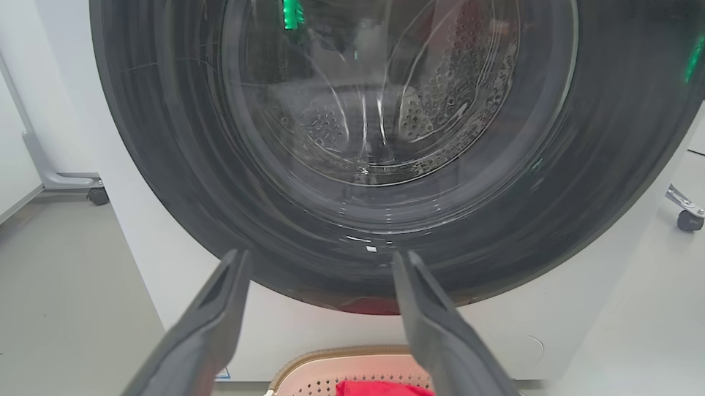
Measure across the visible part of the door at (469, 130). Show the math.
True size ≈ 47.1 cm
Opposite edges: (118, 130), (687, 130)
Apparent size = 687 - 118 = 569 px
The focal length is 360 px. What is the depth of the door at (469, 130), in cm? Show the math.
Depth = focal length · true size / apparent size = 360 · 47.1 / 569 = 29.8 cm
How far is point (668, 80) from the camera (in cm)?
25.6
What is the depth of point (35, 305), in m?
0.597
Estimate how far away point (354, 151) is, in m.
0.370
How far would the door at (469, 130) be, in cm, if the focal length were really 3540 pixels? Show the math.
Depth = focal length · true size / apparent size = 3540 · 47.1 / 569 = 293.0 cm
